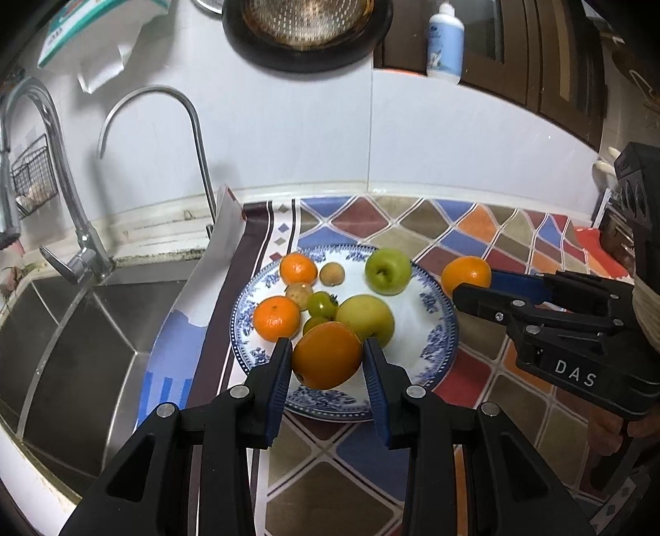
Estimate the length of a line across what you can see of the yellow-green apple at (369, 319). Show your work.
Real span: about 4.8 cm
Edges: (346, 300), (391, 337)
Span in the image = sqrt((391 - 346)^2 + (337 - 300)^2) = 58 px
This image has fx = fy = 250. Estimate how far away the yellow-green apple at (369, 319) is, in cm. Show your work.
Distance = focal length * real span / span in the image = 250 * 4.8 / 58 = 20.7 cm
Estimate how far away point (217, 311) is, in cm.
25.9
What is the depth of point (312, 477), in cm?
13.4
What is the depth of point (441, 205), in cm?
37.6
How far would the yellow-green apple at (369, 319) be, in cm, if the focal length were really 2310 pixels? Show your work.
Distance = focal length * real span / span in the image = 2310 * 4.8 / 58 = 191.2 cm
